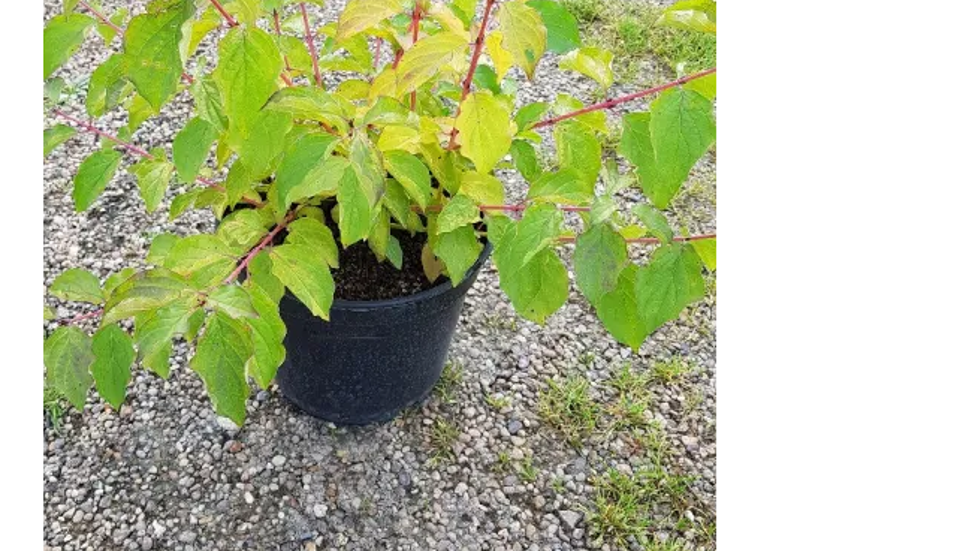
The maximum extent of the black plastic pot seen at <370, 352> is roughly 0.32 metres.
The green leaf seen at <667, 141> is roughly 0.07 metres across.
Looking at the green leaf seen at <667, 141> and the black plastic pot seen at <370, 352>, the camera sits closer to the green leaf.
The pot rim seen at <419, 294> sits 1.26 metres from the camera.
